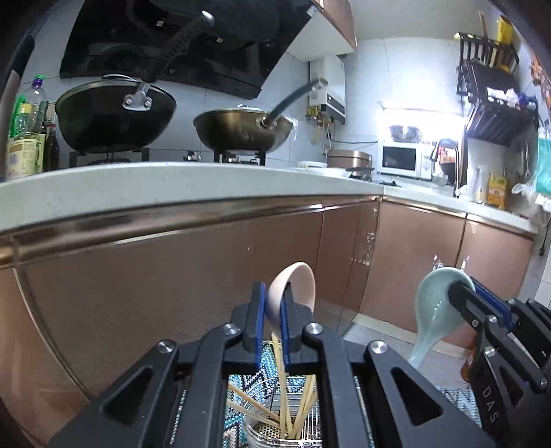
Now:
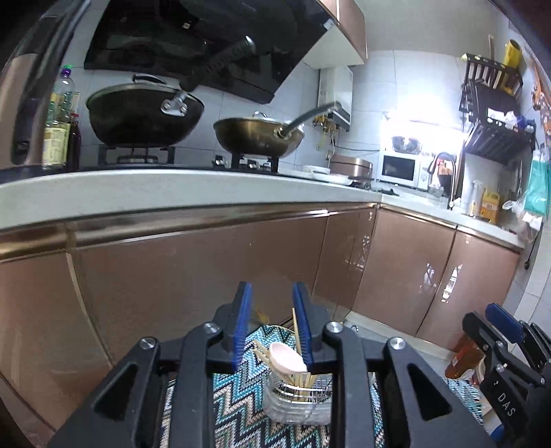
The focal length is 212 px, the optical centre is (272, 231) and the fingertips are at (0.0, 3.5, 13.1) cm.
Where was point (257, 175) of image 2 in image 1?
[236, 166]
